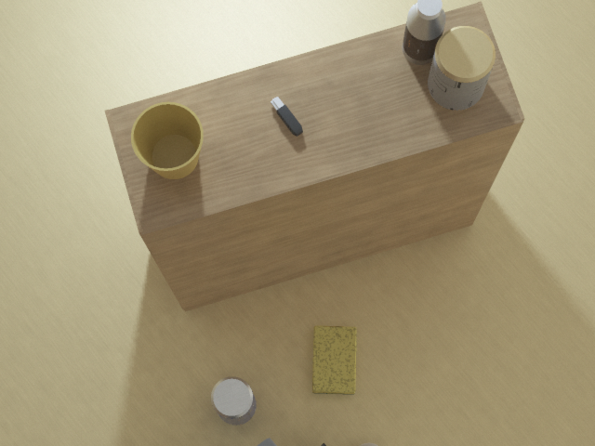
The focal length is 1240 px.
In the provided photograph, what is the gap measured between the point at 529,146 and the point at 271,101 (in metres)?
0.71

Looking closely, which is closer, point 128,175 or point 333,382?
point 128,175

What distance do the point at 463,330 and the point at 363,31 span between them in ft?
1.85

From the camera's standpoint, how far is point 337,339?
2056 millimetres

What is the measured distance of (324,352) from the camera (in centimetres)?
205.1

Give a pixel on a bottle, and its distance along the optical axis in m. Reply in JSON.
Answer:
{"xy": [423, 31], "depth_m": 1.527}

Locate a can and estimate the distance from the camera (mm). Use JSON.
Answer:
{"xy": [461, 68], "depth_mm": 1507}

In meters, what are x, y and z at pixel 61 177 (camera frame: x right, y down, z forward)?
(-0.411, -0.079, 2.162)

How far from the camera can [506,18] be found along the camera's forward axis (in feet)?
7.30

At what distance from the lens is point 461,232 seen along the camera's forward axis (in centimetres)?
212.8

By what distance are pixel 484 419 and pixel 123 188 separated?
0.73m

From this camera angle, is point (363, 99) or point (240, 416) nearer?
point (363, 99)

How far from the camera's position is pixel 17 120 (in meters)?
2.19

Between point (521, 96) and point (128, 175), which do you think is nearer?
point (128, 175)

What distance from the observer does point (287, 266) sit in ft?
6.57

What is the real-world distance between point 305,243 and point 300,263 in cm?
12.6

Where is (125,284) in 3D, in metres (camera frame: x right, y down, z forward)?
(-0.294, 0.105, 2.113)

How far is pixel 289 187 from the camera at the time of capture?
1.59 metres

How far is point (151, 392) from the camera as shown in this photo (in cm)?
206.7
